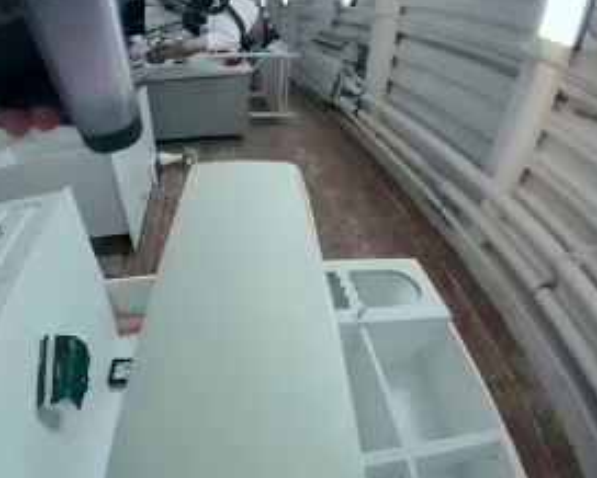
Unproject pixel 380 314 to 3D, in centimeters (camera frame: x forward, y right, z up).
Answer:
(108.8, 27.8, -24.1)

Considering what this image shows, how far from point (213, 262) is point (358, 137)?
3.77 m

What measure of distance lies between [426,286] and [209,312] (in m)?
1.26

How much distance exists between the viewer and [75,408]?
1.916ft

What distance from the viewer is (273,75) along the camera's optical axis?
4.08 metres

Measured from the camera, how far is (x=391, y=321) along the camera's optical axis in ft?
3.53

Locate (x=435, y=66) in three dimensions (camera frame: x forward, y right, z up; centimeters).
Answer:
(292.1, 121.3, 154.6)

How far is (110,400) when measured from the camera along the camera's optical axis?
0.94 meters

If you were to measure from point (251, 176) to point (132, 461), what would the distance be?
141 millimetres

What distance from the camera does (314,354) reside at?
9.9 cm

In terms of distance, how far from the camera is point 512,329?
163.7 cm

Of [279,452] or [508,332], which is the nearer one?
[279,452]

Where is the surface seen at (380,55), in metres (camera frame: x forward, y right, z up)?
(3.671, 0.922, 2.022)

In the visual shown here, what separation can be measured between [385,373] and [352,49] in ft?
14.11

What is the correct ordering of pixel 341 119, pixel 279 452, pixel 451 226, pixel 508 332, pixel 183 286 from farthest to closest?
pixel 341 119, pixel 451 226, pixel 508 332, pixel 183 286, pixel 279 452

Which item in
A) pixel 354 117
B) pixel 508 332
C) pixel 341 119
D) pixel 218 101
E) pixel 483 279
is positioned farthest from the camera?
pixel 341 119

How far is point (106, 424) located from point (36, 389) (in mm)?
464

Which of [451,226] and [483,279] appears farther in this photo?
[451,226]

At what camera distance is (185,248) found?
127 mm

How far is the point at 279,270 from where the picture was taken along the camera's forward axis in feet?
0.40

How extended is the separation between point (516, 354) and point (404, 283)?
84.3 cm

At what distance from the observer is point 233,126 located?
3297 millimetres

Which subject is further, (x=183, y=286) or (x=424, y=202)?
(x=424, y=202)
